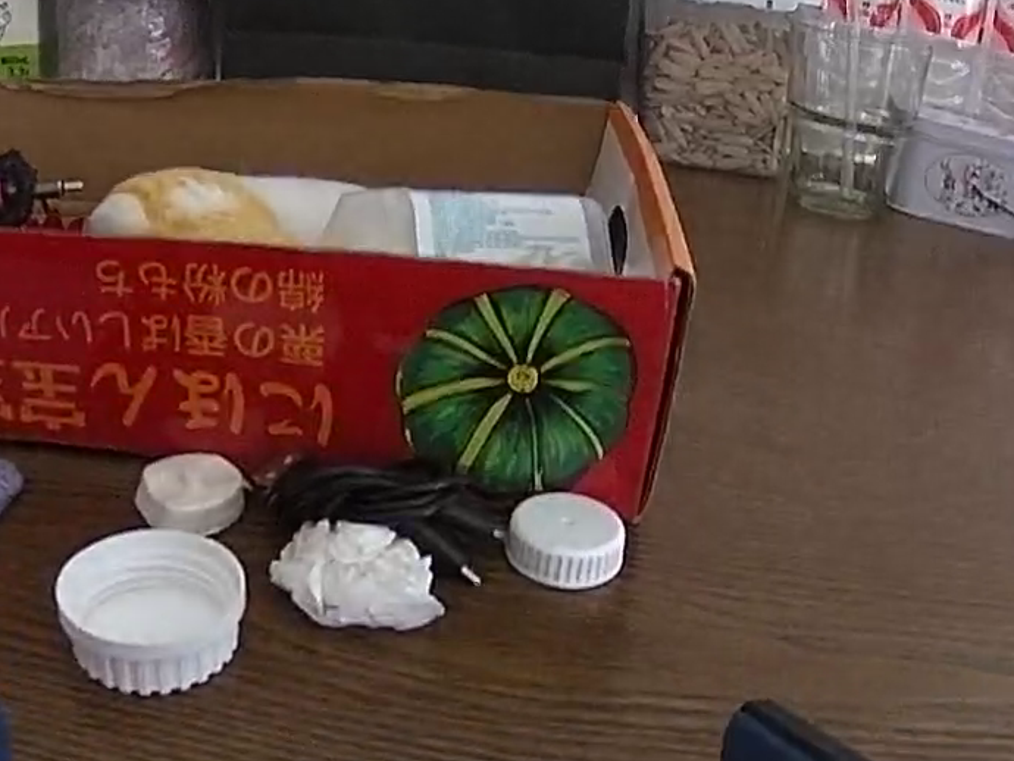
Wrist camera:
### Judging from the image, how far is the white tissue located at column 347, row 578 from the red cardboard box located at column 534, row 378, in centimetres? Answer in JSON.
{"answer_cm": 6.9}

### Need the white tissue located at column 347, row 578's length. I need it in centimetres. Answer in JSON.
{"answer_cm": 3.7}

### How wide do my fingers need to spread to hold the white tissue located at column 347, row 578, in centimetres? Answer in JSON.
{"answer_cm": 2.3}

